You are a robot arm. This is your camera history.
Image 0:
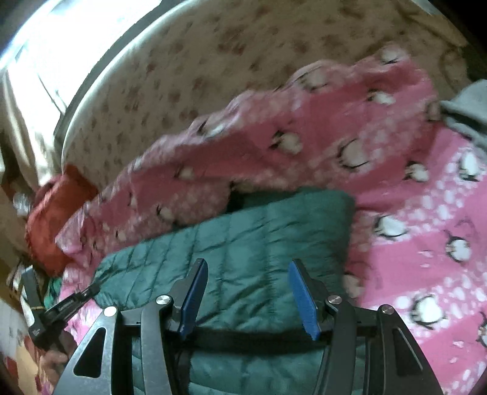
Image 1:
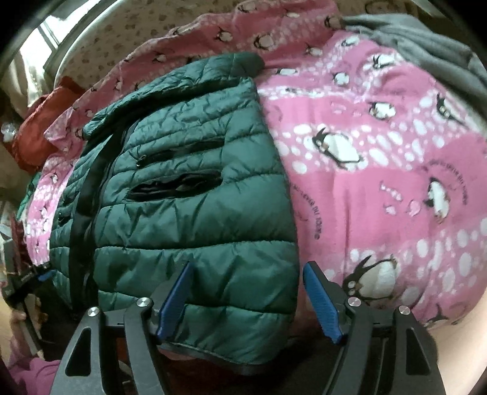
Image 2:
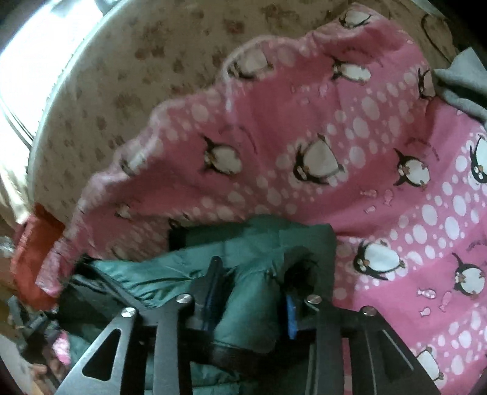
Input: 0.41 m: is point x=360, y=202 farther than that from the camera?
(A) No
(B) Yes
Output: A
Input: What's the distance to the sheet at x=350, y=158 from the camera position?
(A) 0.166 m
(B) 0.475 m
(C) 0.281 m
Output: A
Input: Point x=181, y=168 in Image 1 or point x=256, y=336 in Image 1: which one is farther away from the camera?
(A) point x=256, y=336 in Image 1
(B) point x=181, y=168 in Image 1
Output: B
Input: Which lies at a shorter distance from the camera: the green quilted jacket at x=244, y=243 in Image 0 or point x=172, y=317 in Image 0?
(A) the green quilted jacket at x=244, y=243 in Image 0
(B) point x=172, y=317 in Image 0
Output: B
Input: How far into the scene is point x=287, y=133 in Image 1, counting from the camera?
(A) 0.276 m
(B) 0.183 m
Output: B
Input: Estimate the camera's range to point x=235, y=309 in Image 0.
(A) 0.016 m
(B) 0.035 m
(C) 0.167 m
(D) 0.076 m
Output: C
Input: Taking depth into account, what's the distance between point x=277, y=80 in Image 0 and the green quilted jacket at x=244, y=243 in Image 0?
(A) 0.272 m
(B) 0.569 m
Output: A
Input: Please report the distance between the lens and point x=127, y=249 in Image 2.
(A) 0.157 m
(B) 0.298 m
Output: B
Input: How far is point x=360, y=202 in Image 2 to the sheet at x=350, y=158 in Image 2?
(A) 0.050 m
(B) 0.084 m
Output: A
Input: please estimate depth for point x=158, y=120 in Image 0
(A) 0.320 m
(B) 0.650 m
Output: A
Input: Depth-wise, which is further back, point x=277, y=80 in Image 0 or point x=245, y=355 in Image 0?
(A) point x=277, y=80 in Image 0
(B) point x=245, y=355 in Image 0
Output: A
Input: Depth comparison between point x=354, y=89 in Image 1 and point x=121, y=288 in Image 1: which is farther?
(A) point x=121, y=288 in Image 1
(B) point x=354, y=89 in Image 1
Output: B
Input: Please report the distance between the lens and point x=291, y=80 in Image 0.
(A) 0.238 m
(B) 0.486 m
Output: A
